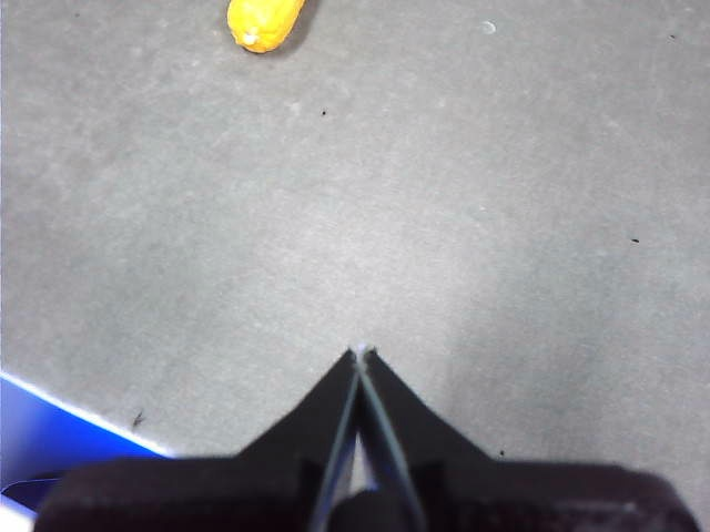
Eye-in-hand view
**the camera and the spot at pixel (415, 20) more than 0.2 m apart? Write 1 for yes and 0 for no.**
1

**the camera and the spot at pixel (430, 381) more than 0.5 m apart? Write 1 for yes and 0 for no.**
0

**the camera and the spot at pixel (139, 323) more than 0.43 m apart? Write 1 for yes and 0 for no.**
0

